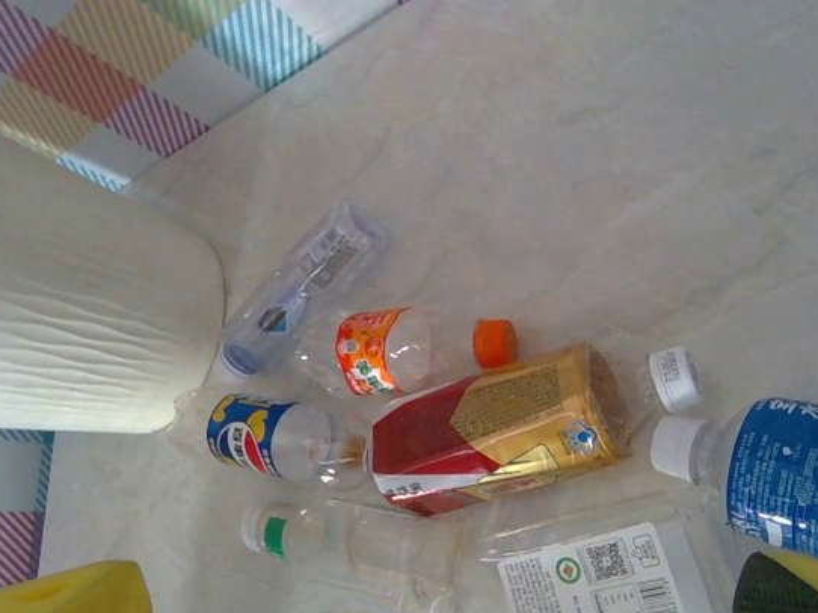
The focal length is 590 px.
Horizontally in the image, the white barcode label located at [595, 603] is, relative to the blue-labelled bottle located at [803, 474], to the left.
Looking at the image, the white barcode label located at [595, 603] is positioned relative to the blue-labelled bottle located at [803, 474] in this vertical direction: down.
